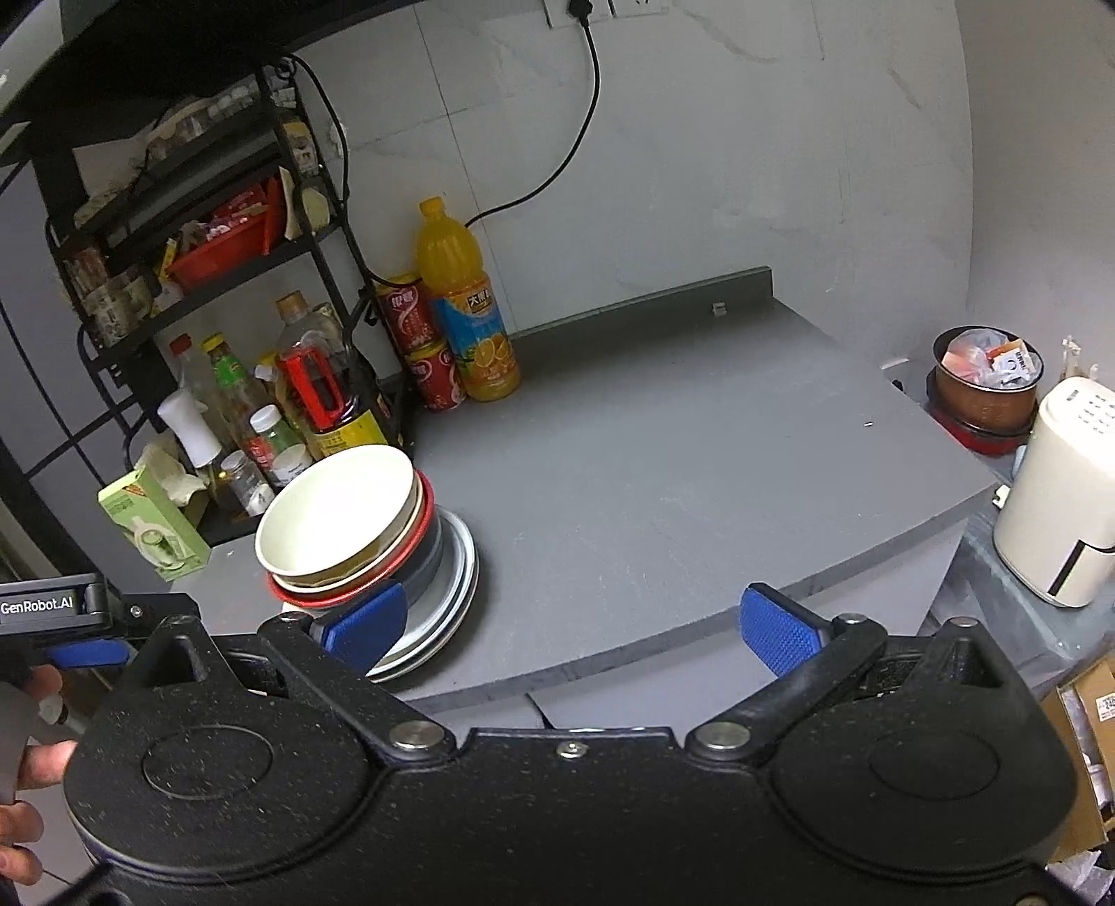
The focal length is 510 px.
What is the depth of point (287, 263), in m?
0.59
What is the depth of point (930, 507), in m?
0.38
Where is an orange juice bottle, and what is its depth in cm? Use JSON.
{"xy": [451, 262], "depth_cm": 58.1}
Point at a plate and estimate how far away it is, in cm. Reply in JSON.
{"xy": [447, 592], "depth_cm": 40.3}
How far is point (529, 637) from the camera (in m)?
0.40
